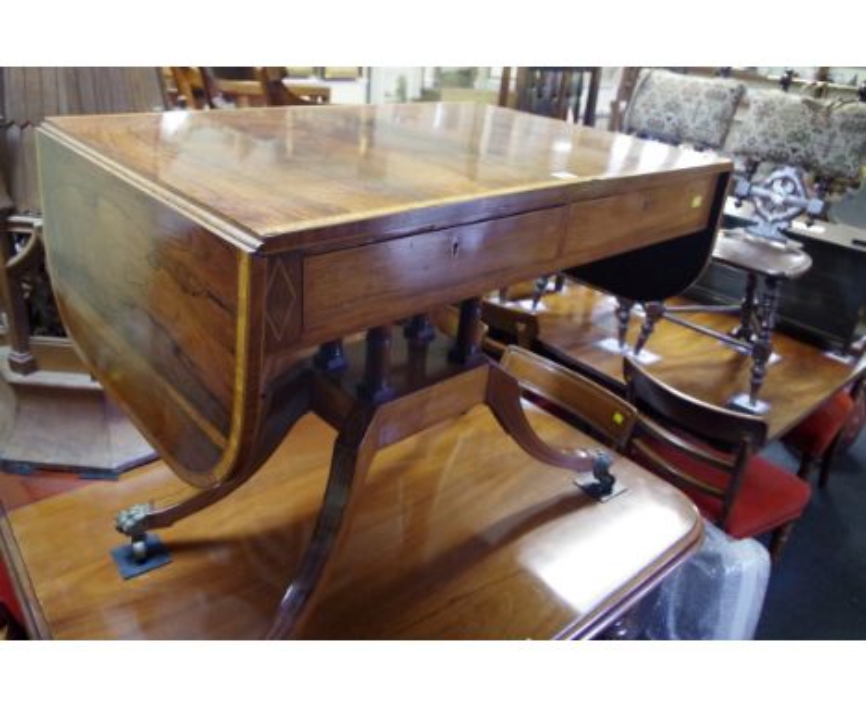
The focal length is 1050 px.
For the decorative metal ornament, the width is 24 cm.
The longest visible dimension of the polished table top seen at (369,160) is 95 cm.
Between the splayed curved leg seen at (330,517) and the decorative metal ornament, the one that lies farther from the camera is the decorative metal ornament.
